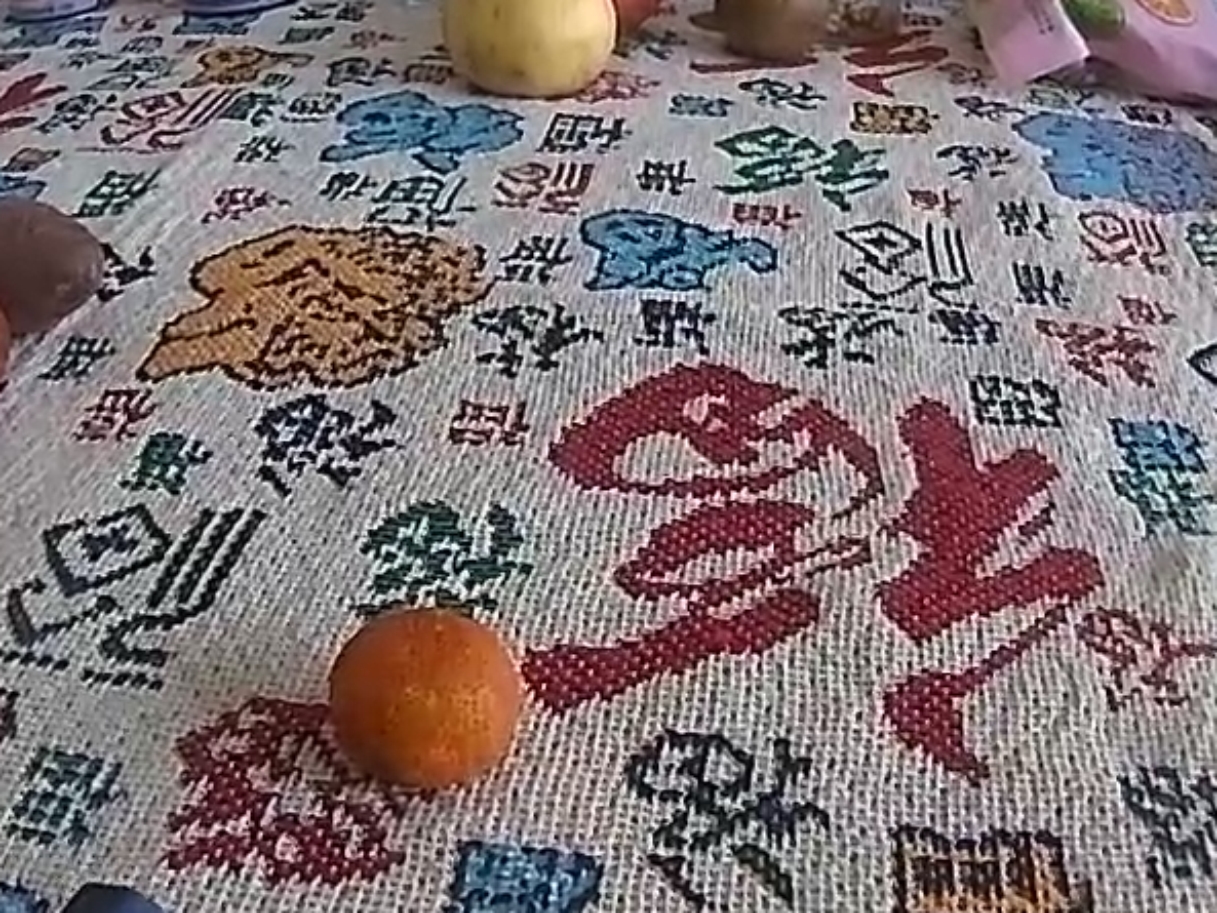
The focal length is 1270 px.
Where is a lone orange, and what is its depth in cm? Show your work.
Pixel: (427, 694)
Edge pixels: (327, 697), (526, 705)
Size in pixels = √((526 − 327)² + (705 − 697)²) = 199 px
True size ≈ 3.3 cm
Depth = focal length × true size ÷ size in pixels = 1270 × 3.3 ÷ 199 = 21.1 cm
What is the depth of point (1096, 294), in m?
0.366
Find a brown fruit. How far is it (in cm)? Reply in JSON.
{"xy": [772, 7], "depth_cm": 50.1}
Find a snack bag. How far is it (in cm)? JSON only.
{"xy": [1162, 33], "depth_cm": 49.8}
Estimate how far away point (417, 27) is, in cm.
54.3
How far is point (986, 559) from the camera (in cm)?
26.7
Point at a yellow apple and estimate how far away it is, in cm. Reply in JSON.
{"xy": [530, 23], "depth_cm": 44.5}
